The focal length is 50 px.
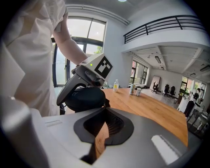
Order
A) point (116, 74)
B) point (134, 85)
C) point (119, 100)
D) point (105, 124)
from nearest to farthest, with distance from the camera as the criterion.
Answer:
point (105, 124), point (119, 100), point (134, 85), point (116, 74)

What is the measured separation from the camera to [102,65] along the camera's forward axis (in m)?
0.14

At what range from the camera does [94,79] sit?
0.15 meters

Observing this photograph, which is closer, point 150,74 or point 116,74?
point 116,74

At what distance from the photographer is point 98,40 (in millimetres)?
2224

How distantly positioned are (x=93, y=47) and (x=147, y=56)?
341.7cm

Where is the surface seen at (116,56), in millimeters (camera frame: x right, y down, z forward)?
(604, -1504, 2584)

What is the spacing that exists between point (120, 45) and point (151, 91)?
4404 mm

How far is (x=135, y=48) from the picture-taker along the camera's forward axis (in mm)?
1886

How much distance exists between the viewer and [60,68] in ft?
6.75

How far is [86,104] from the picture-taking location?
9.2cm

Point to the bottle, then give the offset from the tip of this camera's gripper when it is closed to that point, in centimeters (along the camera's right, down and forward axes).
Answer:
[115, 86], offset (13.5, -1.0, 54.3)

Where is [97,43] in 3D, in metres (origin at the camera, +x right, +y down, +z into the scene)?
(-0.435, -2.179, 2.258)

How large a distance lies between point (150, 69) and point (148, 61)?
142.1 centimetres

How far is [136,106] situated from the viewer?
0.37 m

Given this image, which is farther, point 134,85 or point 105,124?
point 134,85

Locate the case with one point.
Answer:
[86,98]

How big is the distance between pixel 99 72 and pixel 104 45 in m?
2.83

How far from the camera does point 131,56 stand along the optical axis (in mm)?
2910
